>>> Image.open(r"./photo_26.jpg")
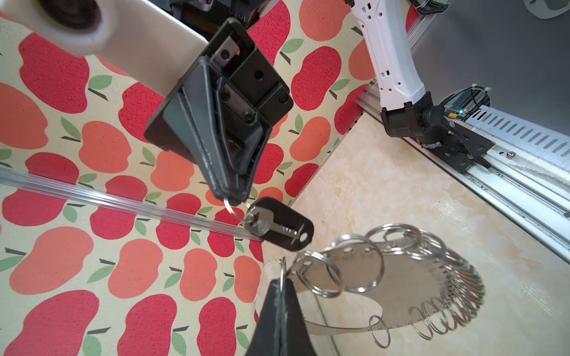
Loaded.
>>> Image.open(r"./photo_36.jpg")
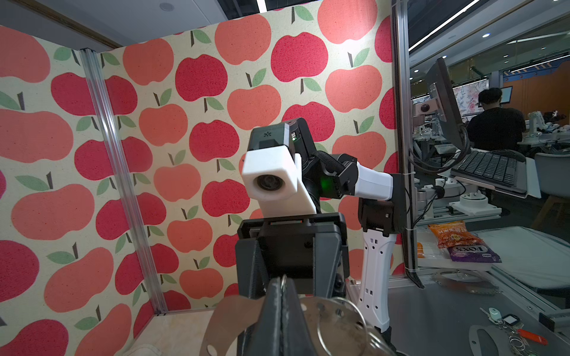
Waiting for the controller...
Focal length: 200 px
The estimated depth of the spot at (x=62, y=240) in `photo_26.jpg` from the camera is 23.7in.
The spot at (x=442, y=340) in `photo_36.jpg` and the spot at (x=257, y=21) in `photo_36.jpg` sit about 40.3in from each other.
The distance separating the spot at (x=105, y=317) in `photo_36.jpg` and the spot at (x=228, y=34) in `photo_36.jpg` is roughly 37.4in.
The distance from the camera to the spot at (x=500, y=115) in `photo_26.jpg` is 14.7in.
